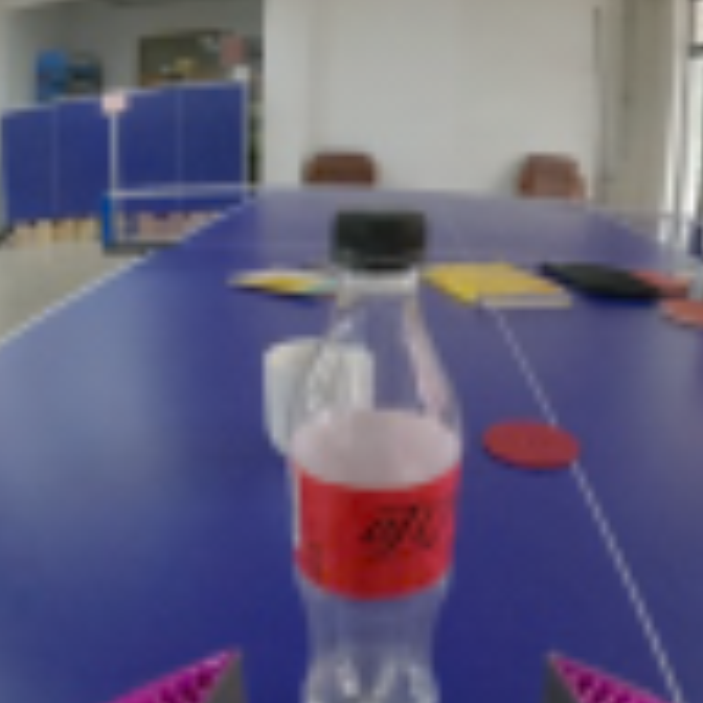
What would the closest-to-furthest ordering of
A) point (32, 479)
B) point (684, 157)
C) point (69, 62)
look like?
point (32, 479) < point (684, 157) < point (69, 62)

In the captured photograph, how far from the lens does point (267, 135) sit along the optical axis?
635.5cm

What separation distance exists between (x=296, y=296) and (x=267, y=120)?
18.887 feet

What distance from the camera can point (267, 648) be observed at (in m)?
0.330

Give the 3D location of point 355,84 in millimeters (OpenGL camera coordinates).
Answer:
(2, 2853, -6404)

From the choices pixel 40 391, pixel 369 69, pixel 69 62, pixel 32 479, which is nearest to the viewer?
pixel 32 479

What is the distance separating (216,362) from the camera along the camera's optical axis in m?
0.779

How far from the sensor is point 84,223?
22.635 feet

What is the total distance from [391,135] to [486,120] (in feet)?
3.366

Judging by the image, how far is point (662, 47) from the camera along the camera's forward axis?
5659 mm

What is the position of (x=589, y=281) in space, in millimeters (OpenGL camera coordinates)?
(472, 148, -1219)

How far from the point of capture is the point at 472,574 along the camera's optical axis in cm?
39.5

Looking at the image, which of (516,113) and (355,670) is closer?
(355,670)

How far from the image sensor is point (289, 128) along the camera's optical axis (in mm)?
6331

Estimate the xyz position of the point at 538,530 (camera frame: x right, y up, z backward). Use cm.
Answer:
(13.6, -12.9, -44.1)

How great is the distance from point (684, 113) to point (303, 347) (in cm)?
638.8

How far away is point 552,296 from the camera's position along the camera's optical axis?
43.23 inches

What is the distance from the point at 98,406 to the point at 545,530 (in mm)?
472

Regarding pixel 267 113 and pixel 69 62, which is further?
pixel 69 62

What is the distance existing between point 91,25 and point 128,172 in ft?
12.339

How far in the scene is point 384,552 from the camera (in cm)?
21.1

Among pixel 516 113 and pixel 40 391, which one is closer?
pixel 40 391

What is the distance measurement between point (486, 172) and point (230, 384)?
6448mm
